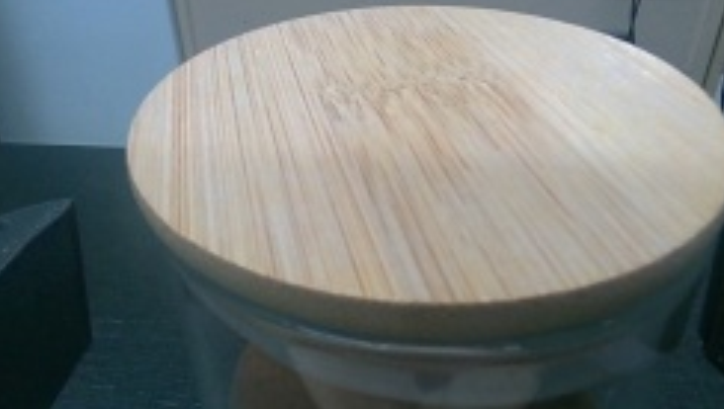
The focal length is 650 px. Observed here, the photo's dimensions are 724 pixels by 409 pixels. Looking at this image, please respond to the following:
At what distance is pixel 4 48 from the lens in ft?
5.06

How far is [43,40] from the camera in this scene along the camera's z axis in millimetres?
1521

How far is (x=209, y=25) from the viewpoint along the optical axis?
147.4 centimetres

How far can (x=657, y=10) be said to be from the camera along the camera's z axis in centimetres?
134.8

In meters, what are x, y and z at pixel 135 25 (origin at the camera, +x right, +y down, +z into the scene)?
(-0.537, -0.424, 1.484)

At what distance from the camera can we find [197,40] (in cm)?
149.9

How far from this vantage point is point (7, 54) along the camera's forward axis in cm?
155.3

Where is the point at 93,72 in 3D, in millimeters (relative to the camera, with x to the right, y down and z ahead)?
(-669, -329, 1564)

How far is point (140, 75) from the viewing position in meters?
1.56

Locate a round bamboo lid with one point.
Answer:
(434, 164)

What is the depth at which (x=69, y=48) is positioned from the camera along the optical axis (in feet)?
5.02
